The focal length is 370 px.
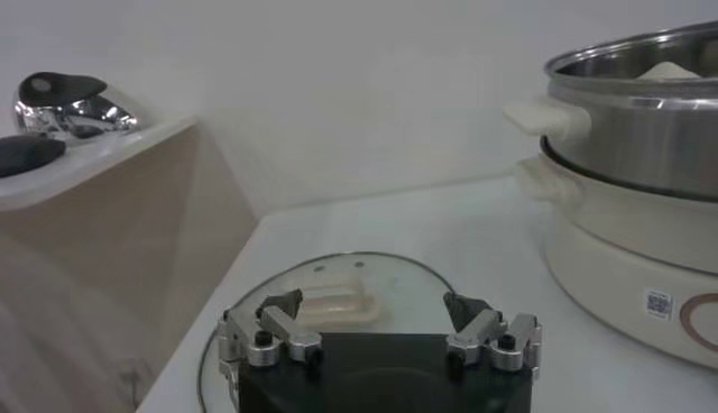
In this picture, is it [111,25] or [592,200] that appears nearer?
[592,200]

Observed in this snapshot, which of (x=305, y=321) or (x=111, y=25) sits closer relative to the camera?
(x=305, y=321)

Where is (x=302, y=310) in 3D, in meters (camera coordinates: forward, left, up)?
(0.380, 0.060, -0.105)

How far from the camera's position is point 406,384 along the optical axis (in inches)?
5.05

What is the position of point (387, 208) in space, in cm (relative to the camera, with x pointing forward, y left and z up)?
(62.9, -4.6, -0.1)

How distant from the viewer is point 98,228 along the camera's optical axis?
0.769 metres

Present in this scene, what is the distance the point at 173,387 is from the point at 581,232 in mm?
410

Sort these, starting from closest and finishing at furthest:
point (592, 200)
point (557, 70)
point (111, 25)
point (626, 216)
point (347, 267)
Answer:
point (626, 216), point (592, 200), point (557, 70), point (347, 267), point (111, 25)

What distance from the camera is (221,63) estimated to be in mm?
605

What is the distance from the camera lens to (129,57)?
0.610 m

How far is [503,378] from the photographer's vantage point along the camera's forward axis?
0.135m

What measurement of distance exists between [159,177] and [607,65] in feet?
2.388

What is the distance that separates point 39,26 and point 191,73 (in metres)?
0.249

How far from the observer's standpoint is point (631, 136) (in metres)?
0.243

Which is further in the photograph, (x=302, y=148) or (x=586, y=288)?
(x=302, y=148)

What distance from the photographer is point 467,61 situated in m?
0.576

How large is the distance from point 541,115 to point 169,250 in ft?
2.490

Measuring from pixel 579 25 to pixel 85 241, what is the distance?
3.313 feet

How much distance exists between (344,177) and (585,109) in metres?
0.458

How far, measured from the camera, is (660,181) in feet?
0.782

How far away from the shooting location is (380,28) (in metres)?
0.565

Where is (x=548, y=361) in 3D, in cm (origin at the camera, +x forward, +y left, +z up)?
(31.2, -16.0, -13.1)

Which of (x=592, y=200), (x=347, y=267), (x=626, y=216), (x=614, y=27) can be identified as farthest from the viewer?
(x=614, y=27)
